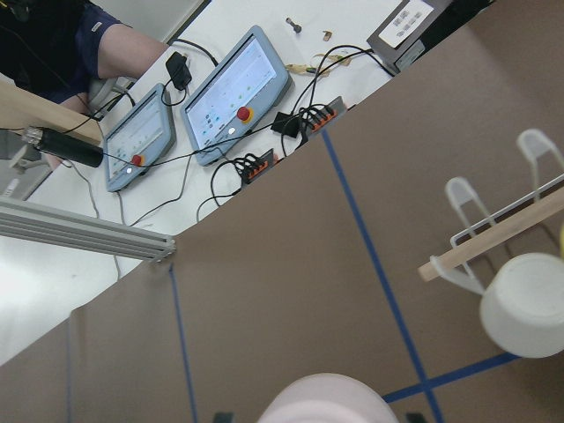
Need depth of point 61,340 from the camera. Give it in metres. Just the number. 0.999
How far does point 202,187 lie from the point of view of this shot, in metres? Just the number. 0.977
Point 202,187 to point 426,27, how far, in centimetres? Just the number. 58.7
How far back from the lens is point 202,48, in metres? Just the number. 1.087
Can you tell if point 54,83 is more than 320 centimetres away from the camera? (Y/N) N
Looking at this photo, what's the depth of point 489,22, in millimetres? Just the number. 535
